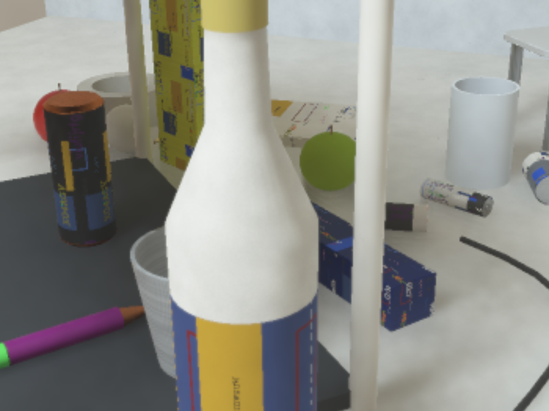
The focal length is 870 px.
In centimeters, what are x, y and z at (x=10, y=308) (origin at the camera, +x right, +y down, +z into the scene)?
(-21.2, 8.3, 68.7)

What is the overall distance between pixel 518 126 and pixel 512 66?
78 mm

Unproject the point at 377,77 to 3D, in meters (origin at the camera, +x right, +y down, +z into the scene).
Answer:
(0.057, -0.071, 0.493)

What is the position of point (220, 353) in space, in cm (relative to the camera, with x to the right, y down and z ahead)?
(-2.6, 7.2, 42.3)

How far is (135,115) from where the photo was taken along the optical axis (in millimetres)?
960

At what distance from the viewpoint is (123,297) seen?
0.702m

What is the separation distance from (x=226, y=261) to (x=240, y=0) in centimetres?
11.7

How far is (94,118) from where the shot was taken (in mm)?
738

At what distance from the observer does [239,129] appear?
39.6 cm

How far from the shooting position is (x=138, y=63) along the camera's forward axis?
935 millimetres

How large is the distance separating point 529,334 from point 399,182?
0.298 m

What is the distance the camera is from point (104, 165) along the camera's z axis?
2.498 feet

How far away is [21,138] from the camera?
108.5 cm

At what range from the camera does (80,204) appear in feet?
2.496

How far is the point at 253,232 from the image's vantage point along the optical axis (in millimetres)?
399

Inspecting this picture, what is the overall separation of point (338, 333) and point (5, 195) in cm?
40.7
